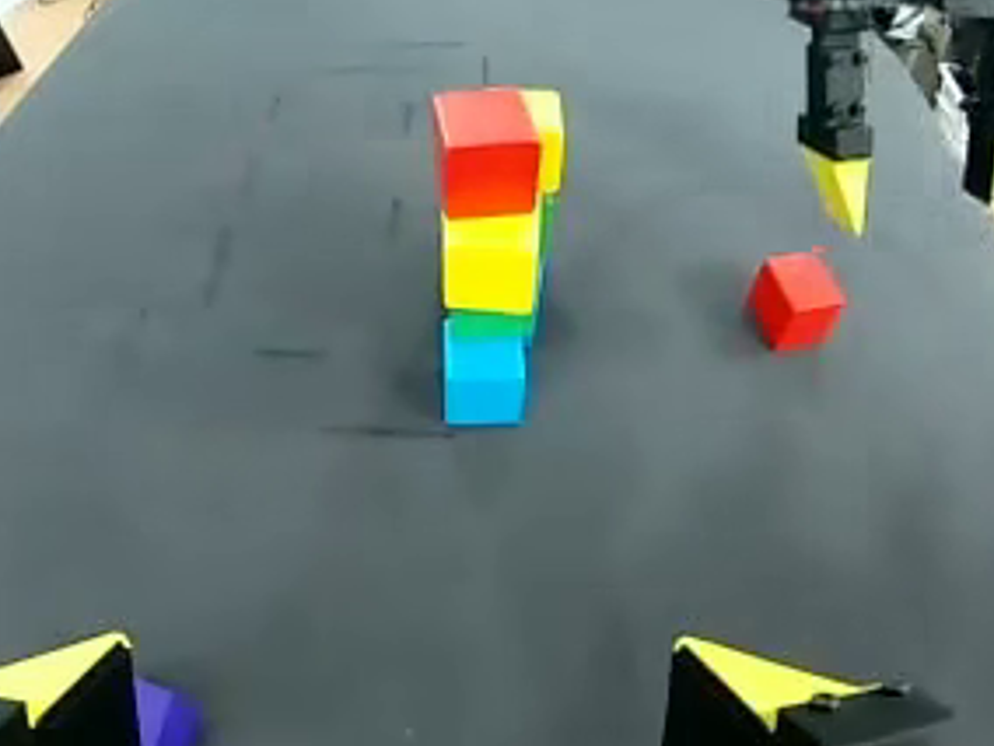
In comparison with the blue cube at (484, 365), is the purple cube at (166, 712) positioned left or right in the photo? Left
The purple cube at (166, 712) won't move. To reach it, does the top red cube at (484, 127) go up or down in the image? Down
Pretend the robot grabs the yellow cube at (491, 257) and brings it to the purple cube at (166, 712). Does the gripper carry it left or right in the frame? Left
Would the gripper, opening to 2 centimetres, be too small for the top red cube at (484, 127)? Yes
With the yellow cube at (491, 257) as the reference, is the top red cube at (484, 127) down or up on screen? Up
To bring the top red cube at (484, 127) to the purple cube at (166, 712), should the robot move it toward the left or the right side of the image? Left
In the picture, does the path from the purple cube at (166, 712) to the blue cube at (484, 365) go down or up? Up
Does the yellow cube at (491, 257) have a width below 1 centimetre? No
